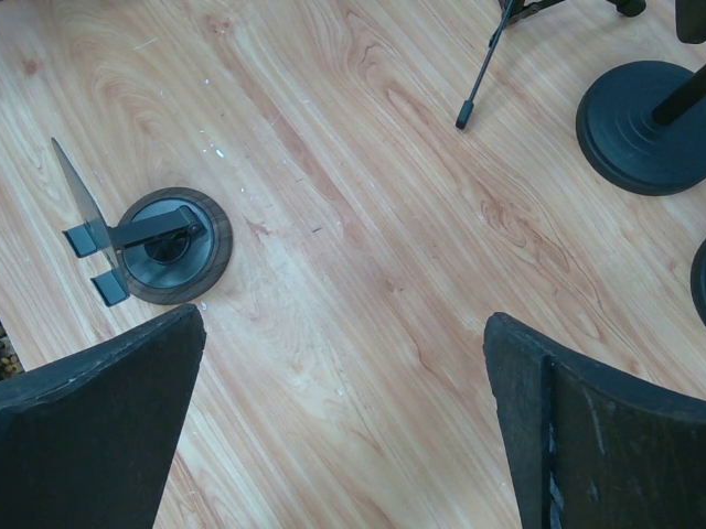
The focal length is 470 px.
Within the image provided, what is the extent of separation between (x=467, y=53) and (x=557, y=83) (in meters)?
0.079

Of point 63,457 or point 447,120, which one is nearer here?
point 63,457

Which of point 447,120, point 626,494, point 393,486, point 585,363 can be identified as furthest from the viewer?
point 447,120

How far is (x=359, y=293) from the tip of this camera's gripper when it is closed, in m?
0.206

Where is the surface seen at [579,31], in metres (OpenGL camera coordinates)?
(0.194, 0.199, -0.397)

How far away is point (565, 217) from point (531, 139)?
7.0 centimetres

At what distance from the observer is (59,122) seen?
40.5 centimetres

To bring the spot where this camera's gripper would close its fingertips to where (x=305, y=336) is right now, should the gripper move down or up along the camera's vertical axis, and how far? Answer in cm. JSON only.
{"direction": "down", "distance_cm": 3.6}

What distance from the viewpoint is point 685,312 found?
33.8 cm

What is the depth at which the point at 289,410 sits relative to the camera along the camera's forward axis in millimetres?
338

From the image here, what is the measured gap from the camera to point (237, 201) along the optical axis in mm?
378

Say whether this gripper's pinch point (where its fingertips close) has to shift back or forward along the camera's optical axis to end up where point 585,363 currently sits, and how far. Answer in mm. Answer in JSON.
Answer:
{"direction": "back", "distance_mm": 52}

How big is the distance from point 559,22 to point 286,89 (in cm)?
24.2

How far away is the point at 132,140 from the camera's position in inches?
15.60

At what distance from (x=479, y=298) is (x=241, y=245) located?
186 mm

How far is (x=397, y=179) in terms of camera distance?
0.375 meters

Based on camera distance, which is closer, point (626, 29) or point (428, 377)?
point (428, 377)

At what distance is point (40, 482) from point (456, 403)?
0.958ft

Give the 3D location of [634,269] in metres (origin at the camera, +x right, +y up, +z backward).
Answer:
(0.210, -0.004, -0.347)

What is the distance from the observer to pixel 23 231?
15.06 inches

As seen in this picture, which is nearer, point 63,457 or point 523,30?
point 63,457

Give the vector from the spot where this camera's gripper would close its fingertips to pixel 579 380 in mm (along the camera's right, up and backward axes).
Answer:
(45, -4, 64)

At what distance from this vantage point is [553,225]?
14.13 inches

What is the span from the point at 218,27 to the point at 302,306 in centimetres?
26.4

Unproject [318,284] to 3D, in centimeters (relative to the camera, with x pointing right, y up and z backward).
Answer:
(-2.6, -1.5, -35.8)

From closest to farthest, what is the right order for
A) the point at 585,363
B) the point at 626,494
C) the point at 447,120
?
the point at 626,494
the point at 585,363
the point at 447,120

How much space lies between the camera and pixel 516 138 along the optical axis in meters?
0.377
